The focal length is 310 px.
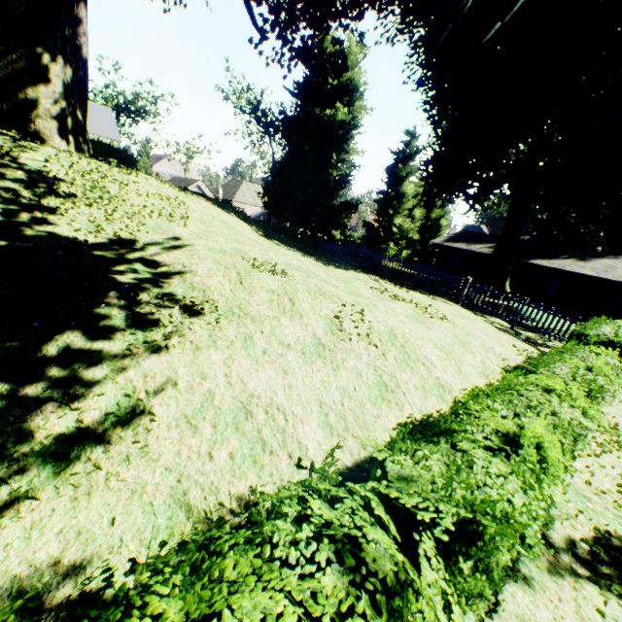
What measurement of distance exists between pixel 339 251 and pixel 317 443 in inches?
820

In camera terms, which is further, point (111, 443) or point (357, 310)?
point (357, 310)

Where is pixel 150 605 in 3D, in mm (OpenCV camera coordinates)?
(-721, 1323, 1395)

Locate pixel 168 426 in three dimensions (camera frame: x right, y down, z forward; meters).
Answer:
(-1.90, 1.54, 4.15)

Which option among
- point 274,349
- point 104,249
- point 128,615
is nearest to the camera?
point 128,615

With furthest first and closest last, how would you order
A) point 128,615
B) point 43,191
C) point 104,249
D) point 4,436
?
point 43,191 > point 104,249 > point 4,436 > point 128,615

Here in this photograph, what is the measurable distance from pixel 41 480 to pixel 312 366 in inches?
153

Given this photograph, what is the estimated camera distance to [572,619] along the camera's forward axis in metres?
3.28

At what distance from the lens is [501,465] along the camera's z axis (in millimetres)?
2650

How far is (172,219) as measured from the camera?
31.2 feet

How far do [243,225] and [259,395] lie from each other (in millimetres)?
10174

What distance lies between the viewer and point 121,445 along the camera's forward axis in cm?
379

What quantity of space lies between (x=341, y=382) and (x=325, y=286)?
132 inches

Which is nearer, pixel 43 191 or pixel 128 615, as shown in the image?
pixel 128 615

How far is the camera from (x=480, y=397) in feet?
13.4

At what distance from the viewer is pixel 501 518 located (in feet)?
6.71

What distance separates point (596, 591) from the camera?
143 inches

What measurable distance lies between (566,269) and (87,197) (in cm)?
3374

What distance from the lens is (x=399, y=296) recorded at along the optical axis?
432 inches

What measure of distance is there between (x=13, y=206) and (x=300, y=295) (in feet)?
22.0

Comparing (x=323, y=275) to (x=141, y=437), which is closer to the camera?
(x=141, y=437)

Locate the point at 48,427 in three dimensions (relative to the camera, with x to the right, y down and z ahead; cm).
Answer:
(-307, 136, 363)

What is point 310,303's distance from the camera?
23.9 feet
